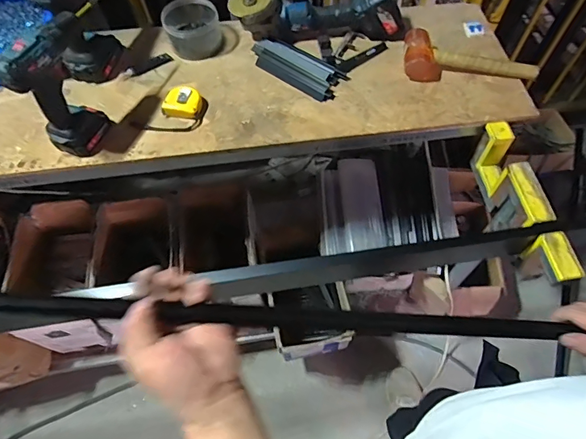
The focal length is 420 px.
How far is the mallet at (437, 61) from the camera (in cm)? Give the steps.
Opposite edges: (404, 38), (534, 80)
Real size ≈ 28.5 cm
Size in pixels = √((534 − 404)² + (80 − 38)²) = 137 px
Distance = focal length × real size ÷ size in pixels = 420 × 28.5 ÷ 137 = 87.4 cm
